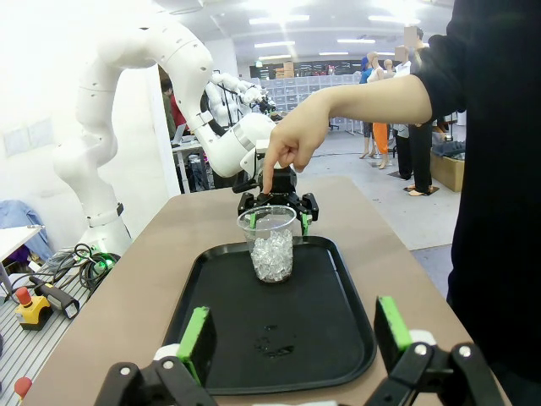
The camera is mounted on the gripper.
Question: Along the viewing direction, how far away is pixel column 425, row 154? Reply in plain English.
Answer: It's roughly 9.6 ft from the lens.

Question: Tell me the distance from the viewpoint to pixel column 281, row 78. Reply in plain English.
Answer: Roughly 17.5 ft.

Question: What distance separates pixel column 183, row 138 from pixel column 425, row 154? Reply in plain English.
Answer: Just about 8.8 ft.

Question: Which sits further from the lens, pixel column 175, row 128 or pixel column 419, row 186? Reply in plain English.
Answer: The more distant is pixel column 175, row 128.

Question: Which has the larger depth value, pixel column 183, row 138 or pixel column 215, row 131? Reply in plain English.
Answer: It would be pixel column 183, row 138.

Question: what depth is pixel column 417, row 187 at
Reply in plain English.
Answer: That's 10.0 ft.

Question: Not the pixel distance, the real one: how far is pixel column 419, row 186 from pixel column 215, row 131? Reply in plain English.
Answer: Estimated: 9.7 ft.

